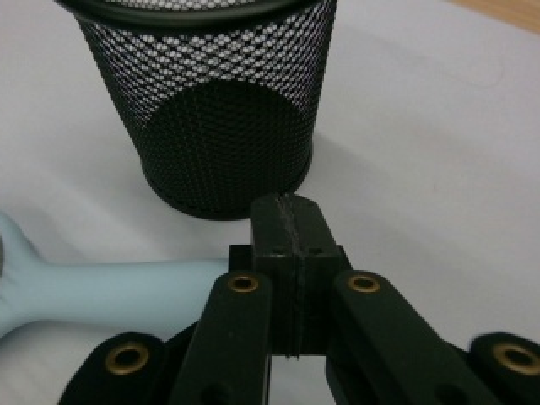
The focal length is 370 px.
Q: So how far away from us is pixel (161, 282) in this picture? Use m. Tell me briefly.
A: The estimated depth of pixel (161, 282) from the camera is 0.114 metres.
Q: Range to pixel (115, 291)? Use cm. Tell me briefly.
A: In this image, the depth of pixel (115, 291) is roughly 12.2 centimetres.
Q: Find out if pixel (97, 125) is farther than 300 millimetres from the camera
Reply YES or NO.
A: NO
